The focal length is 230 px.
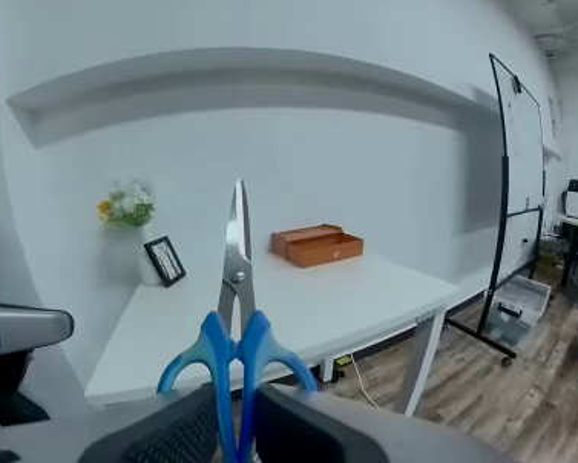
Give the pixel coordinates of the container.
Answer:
[318, 246]

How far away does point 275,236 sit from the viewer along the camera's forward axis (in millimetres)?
1075

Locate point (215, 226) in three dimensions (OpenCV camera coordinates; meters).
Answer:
(-0.316, -0.028, 0.975)

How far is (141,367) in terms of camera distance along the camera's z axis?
0.313 metres

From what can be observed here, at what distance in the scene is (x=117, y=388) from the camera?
253mm

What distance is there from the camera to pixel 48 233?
0.644 m

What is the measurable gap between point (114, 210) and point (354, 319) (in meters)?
0.752

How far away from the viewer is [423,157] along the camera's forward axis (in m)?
1.550

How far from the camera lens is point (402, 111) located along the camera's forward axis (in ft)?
4.669

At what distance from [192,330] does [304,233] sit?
27.86 inches

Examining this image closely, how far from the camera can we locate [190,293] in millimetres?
661

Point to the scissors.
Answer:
(236, 333)

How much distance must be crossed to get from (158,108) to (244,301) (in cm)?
101.5

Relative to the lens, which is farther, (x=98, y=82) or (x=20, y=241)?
(x=98, y=82)

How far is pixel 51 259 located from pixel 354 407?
1110mm

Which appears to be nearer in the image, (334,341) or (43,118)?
(334,341)

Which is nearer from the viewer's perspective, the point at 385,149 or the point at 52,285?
the point at 52,285

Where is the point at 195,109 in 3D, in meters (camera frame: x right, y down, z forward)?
(-0.366, -0.525, 0.883)

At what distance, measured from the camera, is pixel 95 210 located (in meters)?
0.741
